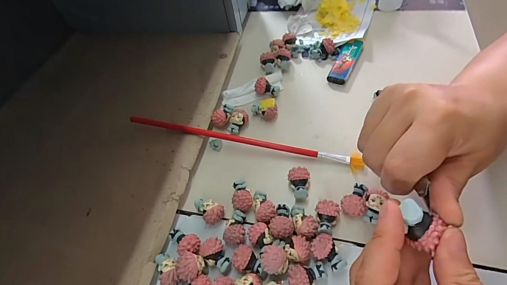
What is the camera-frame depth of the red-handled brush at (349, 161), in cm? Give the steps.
Edge pixels: (131, 117), (363, 170)
True size across the line of sight ≈ 24.8 cm
Size in pixels = √((363 - 131)² + (170 - 117)²) = 238 px
Focal length ≈ 280 px
Depth = focal length × true size / size in pixels = 280 × 24.8 / 238 = 29.2 cm
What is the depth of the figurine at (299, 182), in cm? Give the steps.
Edge pixels: (298, 166), (298, 201)
True size across the line of sight ≈ 3.2 cm
Size in pixels = 201 - 166 = 35 px
Depth = focal length × true size / size in pixels = 280 × 3.2 / 35 = 25.6 cm
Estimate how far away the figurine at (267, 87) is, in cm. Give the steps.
Edge pixels: (254, 87), (280, 87)
True size across the line of sight ≈ 3.1 cm
Size in pixels = 280 - 254 = 26 px
Depth = focal length × true size / size in pixels = 280 × 3.1 / 26 = 33.4 cm
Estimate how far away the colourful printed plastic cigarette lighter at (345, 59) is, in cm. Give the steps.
Edge pixels: (357, 39), (335, 84)
True size across the line of sight ≈ 6.1 cm
Size in pixels = √((357 - 335)² + (84 - 39)²) = 50 px
Depth = focal length × true size / size in pixels = 280 × 6.1 / 50 = 34.2 cm
